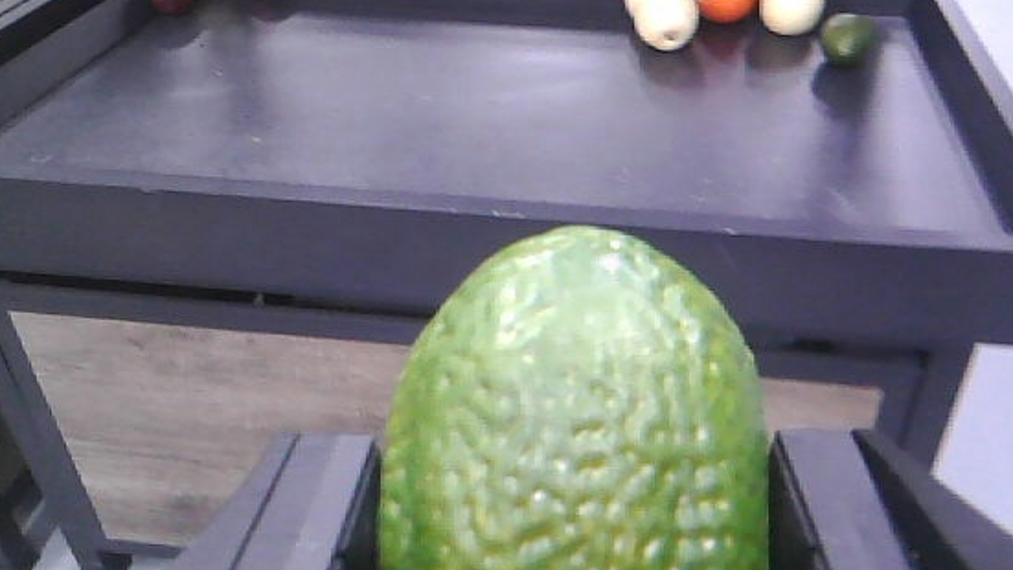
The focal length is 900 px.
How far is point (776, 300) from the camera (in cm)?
79.0
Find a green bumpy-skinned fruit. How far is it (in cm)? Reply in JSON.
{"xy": [572, 499], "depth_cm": 9.9}
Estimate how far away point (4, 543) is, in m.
1.310
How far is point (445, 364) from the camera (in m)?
0.114
